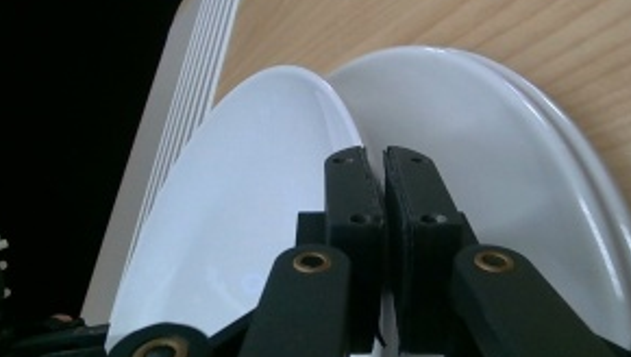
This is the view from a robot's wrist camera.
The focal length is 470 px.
Input: More than 100 millimeters between the camera and pixel (449, 273)? Format: JSON
Output: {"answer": false}
Input: Which lies at a shorter distance from the camera: pixel (316, 112) or pixel (303, 48)? Format: JSON
Output: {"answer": "pixel (316, 112)"}
Input: Please estimate how far pixel (303, 48) lies from pixel (116, 255). Use millimeters. Format: JSON
Output: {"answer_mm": 368}
Input: How far off is pixel (92, 220) from pixel (449, 273) (millimeters)? Format: JSON
Output: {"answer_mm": 1299}
